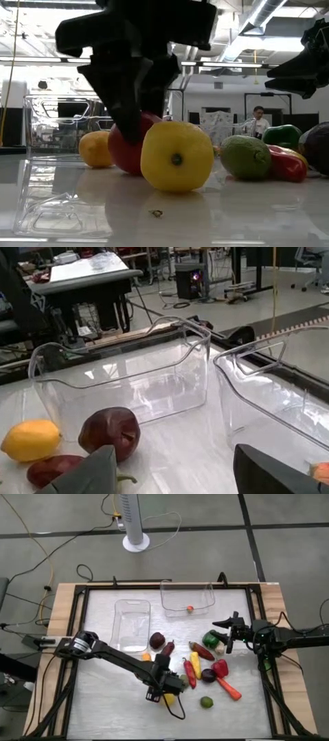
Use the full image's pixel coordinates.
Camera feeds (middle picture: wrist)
Which direction and how far sideways to align the fingertips with the small orange-red fruit at (326, 474)? [mm] Reply in plain English.
The TCP must translate sideways to align with the small orange-red fruit at (326, 474), by 166 mm right.
Before grasping, in my camera's picture, do I need to go up or down to point straight at the small orange-red fruit at (326, 474)? Reply in plain English.
In the wrist camera frame, the gripper points at the small orange-red fruit at (326, 474) by going down.
Along the direction of approach, how far does the small orange-red fruit at (326, 474) lie ahead of the tips? [mm] Reply in plain English.
Measured along the approach axis, the fingertips are short of the small orange-red fruit at (326, 474) by 150 mm.
